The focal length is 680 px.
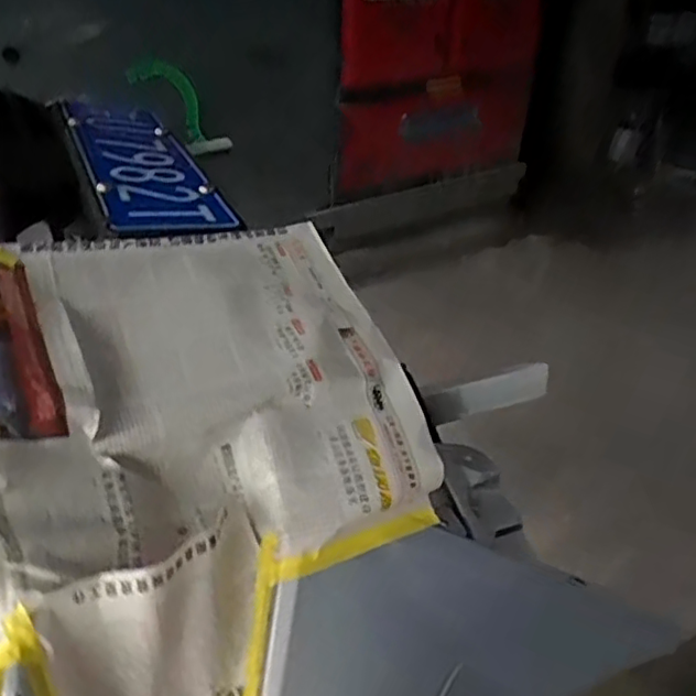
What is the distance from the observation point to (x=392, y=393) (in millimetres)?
593

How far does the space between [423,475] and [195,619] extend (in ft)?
0.674

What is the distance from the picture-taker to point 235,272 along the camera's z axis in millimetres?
663

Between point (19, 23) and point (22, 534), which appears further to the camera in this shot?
point (19, 23)

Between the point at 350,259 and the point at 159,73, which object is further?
the point at 350,259

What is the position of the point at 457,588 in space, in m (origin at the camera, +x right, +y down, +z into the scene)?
(0.089, 0.196, 0.553)

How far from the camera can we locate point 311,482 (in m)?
0.526

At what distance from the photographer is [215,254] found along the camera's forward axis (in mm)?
677

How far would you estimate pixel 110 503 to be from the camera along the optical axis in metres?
0.472

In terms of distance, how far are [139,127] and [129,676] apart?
714 mm

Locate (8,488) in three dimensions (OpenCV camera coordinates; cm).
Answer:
(-22.1, 9.1, 44.2)

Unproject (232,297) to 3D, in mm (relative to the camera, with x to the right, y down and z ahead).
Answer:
(-107, -47, 633)

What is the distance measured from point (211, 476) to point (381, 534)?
14.2 cm

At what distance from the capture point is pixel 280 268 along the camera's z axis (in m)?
0.683

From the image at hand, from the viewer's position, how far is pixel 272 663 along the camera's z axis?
0.489 meters

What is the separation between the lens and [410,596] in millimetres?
543

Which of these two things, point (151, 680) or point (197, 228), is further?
point (197, 228)

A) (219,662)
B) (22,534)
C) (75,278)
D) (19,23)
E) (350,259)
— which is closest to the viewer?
(22,534)

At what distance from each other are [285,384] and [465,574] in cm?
21.4

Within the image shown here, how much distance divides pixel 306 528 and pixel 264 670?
104mm

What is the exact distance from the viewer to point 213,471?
536mm

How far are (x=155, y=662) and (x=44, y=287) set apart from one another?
33.4 centimetres

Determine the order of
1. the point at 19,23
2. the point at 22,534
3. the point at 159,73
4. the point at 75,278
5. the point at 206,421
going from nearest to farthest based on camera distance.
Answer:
1. the point at 22,534
2. the point at 206,421
3. the point at 75,278
4. the point at 19,23
5. the point at 159,73
